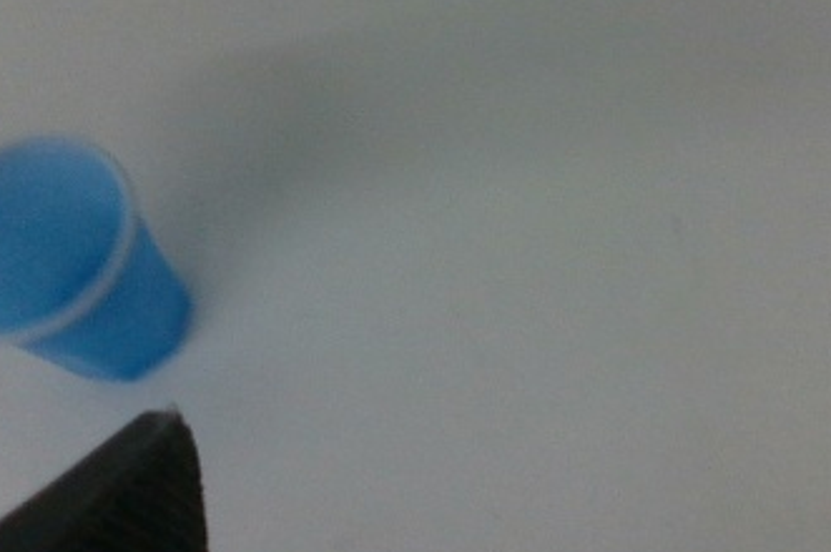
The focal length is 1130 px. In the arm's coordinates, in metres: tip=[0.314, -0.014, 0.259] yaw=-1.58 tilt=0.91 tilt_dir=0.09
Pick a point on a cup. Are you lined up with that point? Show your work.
Cup: pixel (53, 259)
Going straight down, the gripper lands: below the picture
Gap right in the picture: about -0.195 m
Gap up in the picture: about 0.164 m
Picture right, in the arm's axes = (cos(yaw), sin(yaw)) = (cos(-1.58), sin(-1.58)) = (-0.009, -1.000)
Picture up, in the arm's axes = (-sin(yaw), cos(yaw)) = (1.000, -0.009)
Move = gap right * picture right + gap up * picture up = -0.195 * (-0.009, -1.000) + 0.164 * (1.000, -0.009) = (0.166, 0.194) m
New position = tip + move = (0.314, -0.014) + (0.166, 0.194) = (0.480, 0.180) m
Distance to move = sqrt(0.166^2 + 0.194^2) = 0.255 m
Lined up (within 0.02 m)? 0.255 >= 0.02, so no
